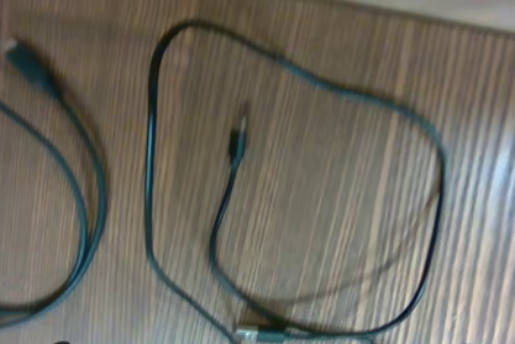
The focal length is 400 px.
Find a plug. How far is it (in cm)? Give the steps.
Position in the image: (24, 57)
Endpoints: (8, 41), (60, 97)
Apparent size = √((60 − 8)² + (97 − 41)²) = 76 px
Actual size ≈ 4.2 cm
Depth = focal length × actual size ÷ apparent size = 400 × 4.2 ÷ 76 = 22.1 cm
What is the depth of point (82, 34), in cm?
22.2
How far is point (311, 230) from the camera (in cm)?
23.8
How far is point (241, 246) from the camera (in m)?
0.237
